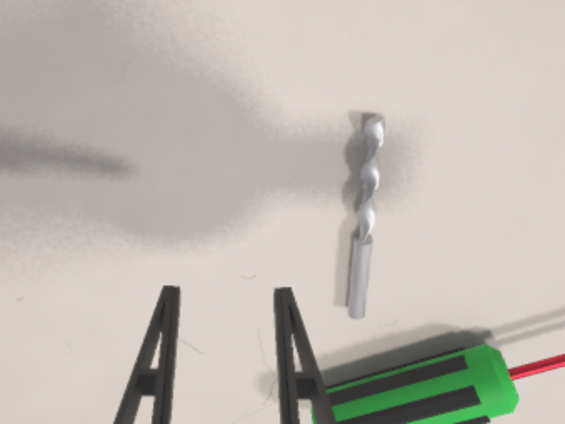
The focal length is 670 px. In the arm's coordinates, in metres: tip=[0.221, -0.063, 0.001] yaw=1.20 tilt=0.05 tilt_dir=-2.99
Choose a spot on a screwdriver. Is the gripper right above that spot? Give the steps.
Screwdriver: at (459, 389)
Going straight down, the gripper lands at: (231, 194)
Gap right in the image ~ 0.069 m
Gap up in the image ~ -0.057 m
Image right, in the arm's axes = (cos(yaw), sin(yaw)) = (cos(1.20), sin(1.20)) = (0.362, 0.932)
Image up, in the arm's axes = (-sin(yaw), cos(yaw)) = (-0.932, 0.362)
Move = gap right * image right + gap up * image up = 0.069 * (0.362, 0.932) + (-0.057) * (-0.932, 0.362) = (0.078, 0.044) m
Target = tip + move = (0.221, -0.063) + (0.078, 0.044) = (0.299, -0.019) m
Distance to move = sqrt(0.078**2 + 0.044**2) = 0.090 m
Lined up (within 0.02 m)? 0.090 >= 0.02, so no
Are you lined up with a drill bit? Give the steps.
Drill bit: at (365, 219)
Going straight down, the gripper lands at: (231, 194)
Gap right in the image ~ 0.036 m
Gap up in the image ~ -0.004 m
Image right, in the arm's axes = (cos(yaw), sin(yaw)) = (cos(1.20), sin(1.20)) = (0.362, 0.932)
Image up, in the arm's axes = (-sin(yaw), cos(yaw)) = (-0.932, 0.362)
Move = gap right * image right + gap up * image up = 0.036 * (0.362, 0.932) + (-0.004) * (-0.932, 0.362) = (0.017, 0.032) m
Target = tip + move = (0.221, -0.063) + (0.017, 0.032) = (0.238, -0.031) m
Distance to move = sqrt(0.017**2 + 0.032**2) = 0.036 m
Lined up (within 0.02 m)? 0.036 >= 0.02, so no
